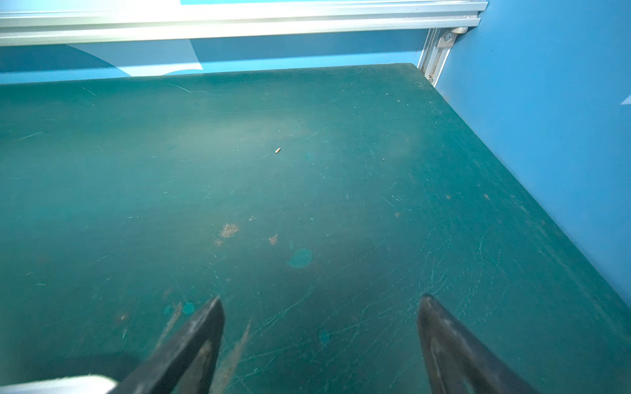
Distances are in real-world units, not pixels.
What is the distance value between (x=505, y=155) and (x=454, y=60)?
6.43 inches

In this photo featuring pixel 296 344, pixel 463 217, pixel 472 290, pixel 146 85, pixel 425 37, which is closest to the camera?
pixel 296 344

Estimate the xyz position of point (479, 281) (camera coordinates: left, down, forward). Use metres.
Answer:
(-0.132, 0.071, 0.178)

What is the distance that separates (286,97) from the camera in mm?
332

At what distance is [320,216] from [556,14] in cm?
29.2

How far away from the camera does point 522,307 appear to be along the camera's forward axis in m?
0.17

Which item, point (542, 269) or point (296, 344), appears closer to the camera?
point (296, 344)

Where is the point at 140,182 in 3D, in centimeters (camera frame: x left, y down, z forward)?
(17.9, -0.4, 22.7)

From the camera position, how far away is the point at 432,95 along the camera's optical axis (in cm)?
34.5

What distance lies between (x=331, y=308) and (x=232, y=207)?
0.12 metres

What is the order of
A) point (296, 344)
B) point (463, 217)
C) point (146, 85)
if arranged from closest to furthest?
point (296, 344), point (463, 217), point (146, 85)

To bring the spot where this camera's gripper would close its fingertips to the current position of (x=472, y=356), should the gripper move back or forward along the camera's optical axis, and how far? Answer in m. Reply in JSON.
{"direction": "back", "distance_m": 0.030}

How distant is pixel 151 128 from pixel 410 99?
0.36 meters

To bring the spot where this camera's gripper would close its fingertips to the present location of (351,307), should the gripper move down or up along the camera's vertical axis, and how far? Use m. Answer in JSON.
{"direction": "down", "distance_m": 0.032}

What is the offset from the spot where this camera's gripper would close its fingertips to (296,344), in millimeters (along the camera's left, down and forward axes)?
(13, 48, 53)

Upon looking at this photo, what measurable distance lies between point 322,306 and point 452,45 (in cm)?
40.8

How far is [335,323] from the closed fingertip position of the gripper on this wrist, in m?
0.07

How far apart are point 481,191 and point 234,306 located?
0.844 ft

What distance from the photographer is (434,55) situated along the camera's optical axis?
37.1cm

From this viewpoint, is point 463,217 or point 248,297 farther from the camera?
point 463,217

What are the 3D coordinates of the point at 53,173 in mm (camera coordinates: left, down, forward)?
(274, -13, 231)

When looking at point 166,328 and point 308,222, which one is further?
point 308,222

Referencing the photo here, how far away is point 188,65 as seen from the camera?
0.36 metres

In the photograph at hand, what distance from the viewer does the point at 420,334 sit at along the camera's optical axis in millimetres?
96

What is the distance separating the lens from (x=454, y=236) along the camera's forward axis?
201 millimetres

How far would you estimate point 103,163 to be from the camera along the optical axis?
9.52 inches

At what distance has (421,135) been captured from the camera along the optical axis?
0.939 ft
